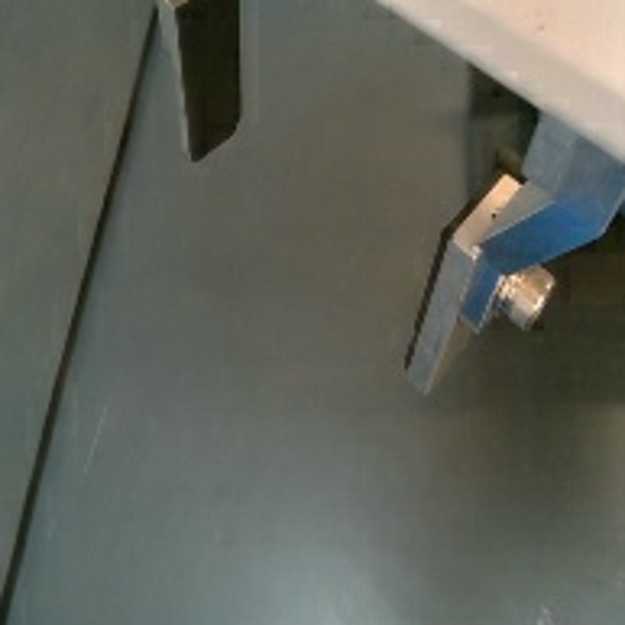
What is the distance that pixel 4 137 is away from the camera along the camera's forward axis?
0.265m

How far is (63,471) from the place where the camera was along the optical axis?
9.59 inches

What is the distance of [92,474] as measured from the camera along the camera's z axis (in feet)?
0.787

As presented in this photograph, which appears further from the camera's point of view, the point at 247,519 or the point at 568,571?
the point at 247,519

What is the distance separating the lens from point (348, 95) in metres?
0.296

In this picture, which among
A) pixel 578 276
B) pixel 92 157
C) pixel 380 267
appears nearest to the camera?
pixel 578 276

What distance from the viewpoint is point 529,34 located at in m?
0.067

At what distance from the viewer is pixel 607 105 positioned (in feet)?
0.211

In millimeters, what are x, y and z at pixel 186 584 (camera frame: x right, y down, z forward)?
(-55, 88, 213)

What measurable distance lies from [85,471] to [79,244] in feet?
0.321

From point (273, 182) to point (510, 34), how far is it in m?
0.222

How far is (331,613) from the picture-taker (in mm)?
199

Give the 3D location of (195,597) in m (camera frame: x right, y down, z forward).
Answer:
(-0.050, 0.091, 0.210)

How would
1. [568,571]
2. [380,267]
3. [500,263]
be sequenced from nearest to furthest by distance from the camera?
1. [500,263]
2. [568,571]
3. [380,267]

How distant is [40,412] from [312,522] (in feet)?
0.475

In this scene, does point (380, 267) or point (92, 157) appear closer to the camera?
point (380, 267)

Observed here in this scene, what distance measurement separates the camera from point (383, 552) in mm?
204

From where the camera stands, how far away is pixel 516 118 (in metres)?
0.259

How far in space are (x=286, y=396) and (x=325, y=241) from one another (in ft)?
0.215

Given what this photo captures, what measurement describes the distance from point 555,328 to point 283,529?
134mm

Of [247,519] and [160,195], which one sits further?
[160,195]

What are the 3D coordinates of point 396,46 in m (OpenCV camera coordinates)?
(0.048, -0.116, 0.302)

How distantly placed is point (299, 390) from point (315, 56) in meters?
0.163
